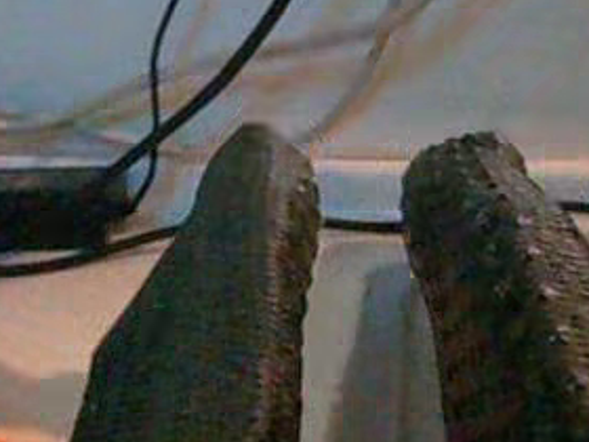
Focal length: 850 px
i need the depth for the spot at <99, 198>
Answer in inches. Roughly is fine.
17
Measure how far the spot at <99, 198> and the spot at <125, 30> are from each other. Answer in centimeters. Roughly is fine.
9
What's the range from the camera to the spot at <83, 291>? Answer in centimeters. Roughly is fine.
39
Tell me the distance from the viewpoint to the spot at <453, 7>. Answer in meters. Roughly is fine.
0.41
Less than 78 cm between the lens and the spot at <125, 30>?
yes
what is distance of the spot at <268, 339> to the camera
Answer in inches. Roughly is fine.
3
